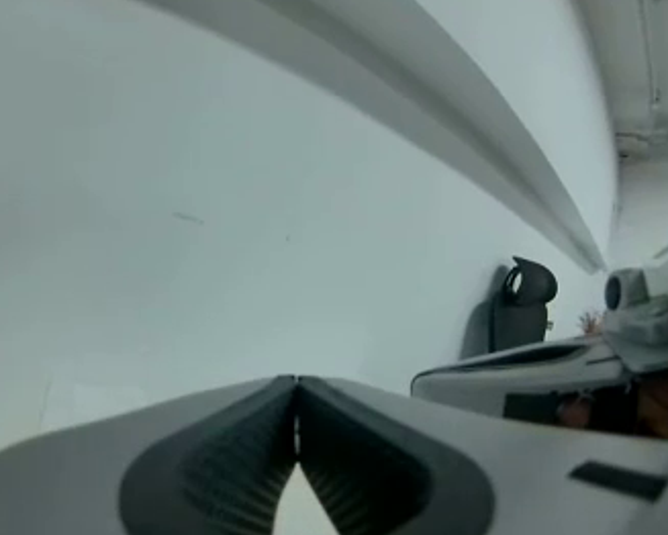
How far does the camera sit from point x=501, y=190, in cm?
105.1 cm
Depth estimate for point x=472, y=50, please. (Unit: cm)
52.4 cm
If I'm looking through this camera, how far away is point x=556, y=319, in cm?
205.9 cm
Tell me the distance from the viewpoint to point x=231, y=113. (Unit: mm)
413 mm
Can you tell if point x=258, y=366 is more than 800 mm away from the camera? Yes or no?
No
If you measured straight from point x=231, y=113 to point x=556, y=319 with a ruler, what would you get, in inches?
99.1 in
